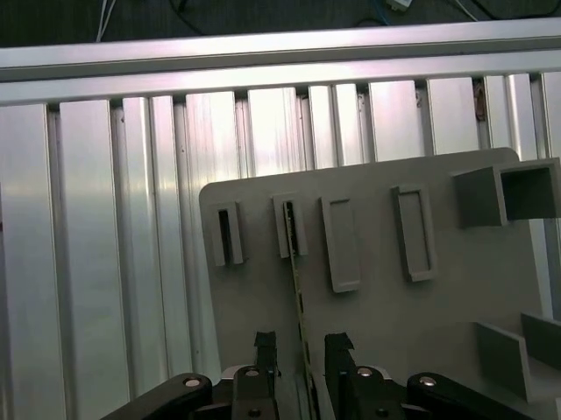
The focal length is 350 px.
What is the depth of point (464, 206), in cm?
21.2
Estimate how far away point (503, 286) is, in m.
0.218
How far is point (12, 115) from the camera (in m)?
0.218
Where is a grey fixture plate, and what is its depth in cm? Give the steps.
Pixel: (408, 308)
Endpoints: (216, 319), (537, 281)
Apparent size = √((537 − 216)² + (319 − 281)²) = 323 px
Actual size ≈ 20.5 cm
Depth = focal length × actual size ÷ apparent size = 350 × 20.5 ÷ 323 = 22.2 cm
